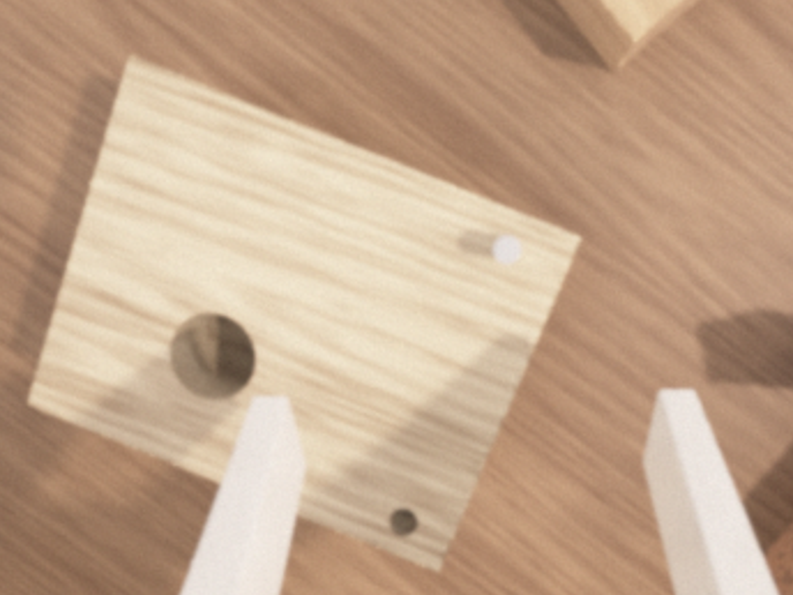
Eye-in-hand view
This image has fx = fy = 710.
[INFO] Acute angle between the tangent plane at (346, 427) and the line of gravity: 90 deg
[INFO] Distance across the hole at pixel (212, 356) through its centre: 0.8 inches
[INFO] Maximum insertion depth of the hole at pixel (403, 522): 0.4 inches
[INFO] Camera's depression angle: 79 deg
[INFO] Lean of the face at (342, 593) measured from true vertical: 90 deg
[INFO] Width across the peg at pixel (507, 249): 0.2 inches
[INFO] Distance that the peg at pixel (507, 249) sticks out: 0.5 inches
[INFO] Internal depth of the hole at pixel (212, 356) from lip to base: 1.2 inches
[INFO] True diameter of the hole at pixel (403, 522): 0.3 inches
